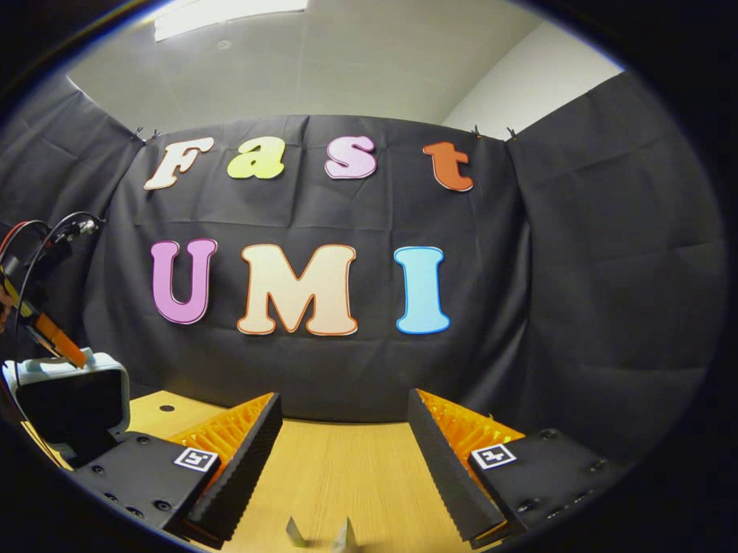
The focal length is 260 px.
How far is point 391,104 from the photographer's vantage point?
5.380 ft

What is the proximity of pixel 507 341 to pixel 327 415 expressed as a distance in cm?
68.0

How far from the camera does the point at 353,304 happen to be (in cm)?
74.8

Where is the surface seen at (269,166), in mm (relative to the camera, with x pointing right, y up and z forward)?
(-352, 455, 791)

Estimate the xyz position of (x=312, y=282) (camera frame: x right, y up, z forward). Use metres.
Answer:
(-0.168, -0.020, 0.740)

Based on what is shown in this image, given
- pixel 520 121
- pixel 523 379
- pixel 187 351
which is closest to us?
pixel 187 351

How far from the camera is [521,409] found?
2.383 ft

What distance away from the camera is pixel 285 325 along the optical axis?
70.6 cm

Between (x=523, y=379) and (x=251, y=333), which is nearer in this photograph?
(x=251, y=333)

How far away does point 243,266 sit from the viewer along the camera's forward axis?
714 millimetres

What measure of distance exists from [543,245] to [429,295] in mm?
527

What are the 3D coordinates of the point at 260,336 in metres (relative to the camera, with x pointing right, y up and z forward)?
(-0.321, -0.202, 0.689)

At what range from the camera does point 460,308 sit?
0.78 m

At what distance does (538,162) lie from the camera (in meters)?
0.81

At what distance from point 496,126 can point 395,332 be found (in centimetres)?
145.8

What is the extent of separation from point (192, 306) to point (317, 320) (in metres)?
0.41

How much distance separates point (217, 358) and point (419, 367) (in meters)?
0.63

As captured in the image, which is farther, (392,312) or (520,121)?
(520,121)

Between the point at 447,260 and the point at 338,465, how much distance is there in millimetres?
750

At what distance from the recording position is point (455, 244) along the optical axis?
32.63 inches

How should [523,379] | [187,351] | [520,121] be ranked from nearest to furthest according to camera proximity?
[187,351] → [523,379] → [520,121]

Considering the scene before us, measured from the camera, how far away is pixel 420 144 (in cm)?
90.4

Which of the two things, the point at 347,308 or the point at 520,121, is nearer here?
the point at 347,308
